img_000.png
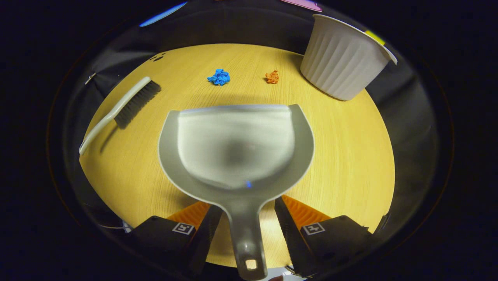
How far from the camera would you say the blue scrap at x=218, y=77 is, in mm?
215 millimetres or so.
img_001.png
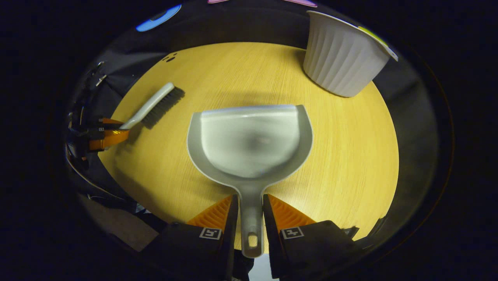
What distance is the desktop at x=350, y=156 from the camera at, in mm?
About 193 millimetres from the camera.
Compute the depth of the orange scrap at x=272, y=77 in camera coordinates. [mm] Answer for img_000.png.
It's roughly 228 millimetres from the lens.
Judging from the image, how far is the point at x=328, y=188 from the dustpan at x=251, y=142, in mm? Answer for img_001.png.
Around 170 millimetres.
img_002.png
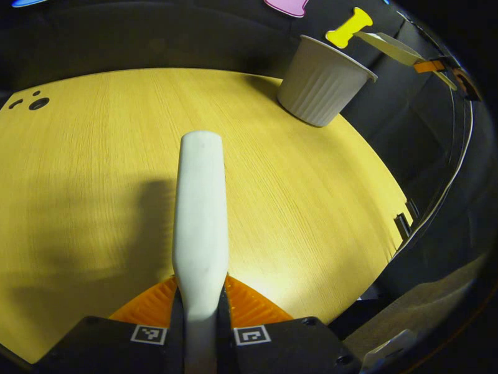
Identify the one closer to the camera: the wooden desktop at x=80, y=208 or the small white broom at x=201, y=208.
The small white broom is nearer.
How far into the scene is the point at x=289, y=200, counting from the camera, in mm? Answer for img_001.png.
183 millimetres.
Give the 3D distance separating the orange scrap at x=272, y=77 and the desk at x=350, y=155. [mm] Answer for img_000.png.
240 millimetres
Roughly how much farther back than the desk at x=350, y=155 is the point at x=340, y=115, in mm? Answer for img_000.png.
Depth difference is 41 millimetres.
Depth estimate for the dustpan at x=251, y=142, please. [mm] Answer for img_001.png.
It's about 190 millimetres away.
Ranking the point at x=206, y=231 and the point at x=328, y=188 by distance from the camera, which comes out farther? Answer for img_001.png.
Farther: the point at x=328, y=188
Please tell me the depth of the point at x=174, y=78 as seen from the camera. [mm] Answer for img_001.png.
That's 306 millimetres.
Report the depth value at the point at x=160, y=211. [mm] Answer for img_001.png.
That's 188 millimetres.
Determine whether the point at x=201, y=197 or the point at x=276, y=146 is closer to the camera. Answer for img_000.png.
the point at x=201, y=197
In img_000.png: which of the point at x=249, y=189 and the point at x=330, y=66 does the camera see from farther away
The point at x=330, y=66 lies farther out.
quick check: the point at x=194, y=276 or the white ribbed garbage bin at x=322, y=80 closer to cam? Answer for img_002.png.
the point at x=194, y=276
